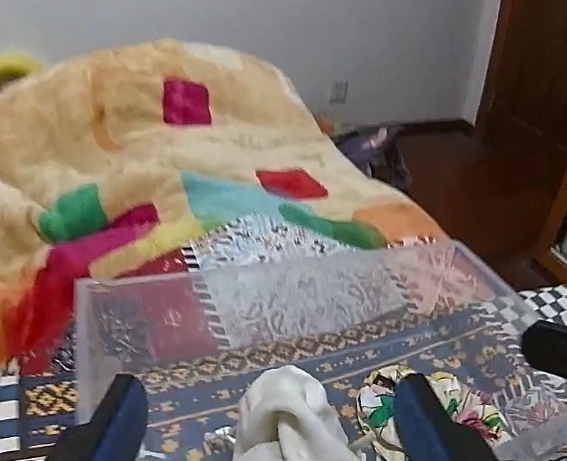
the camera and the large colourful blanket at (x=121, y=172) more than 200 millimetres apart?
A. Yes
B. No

A

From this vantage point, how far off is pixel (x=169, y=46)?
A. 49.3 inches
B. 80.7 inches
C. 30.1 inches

C

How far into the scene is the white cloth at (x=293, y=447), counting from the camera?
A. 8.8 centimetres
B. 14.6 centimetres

B

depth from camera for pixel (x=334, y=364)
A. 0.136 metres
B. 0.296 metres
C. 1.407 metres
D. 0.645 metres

B

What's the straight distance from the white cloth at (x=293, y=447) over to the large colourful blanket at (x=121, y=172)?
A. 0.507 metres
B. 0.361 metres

A

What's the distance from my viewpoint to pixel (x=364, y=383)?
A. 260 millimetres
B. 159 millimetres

A

